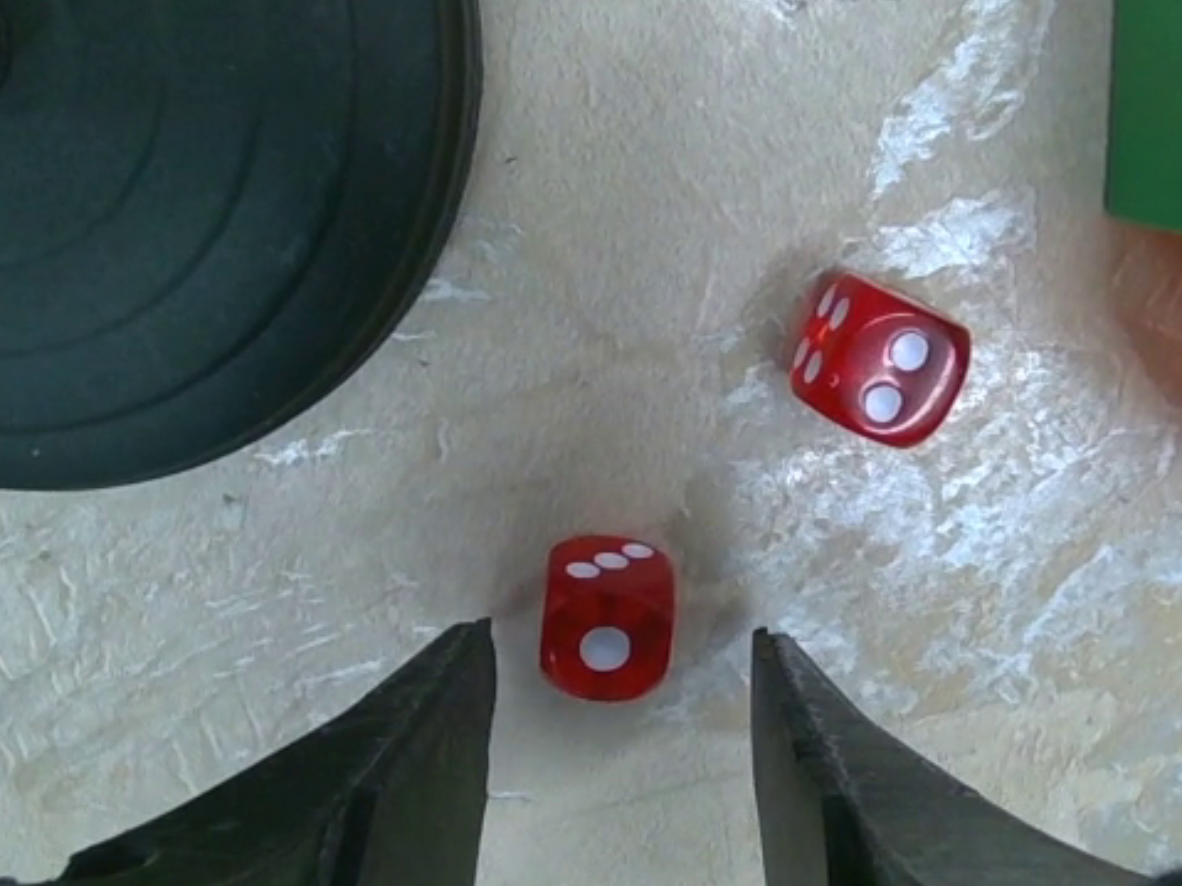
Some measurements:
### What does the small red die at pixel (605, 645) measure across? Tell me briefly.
Around 0.017 m across.

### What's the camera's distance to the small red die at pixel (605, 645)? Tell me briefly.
Roughly 0.141 m from the viewpoint.

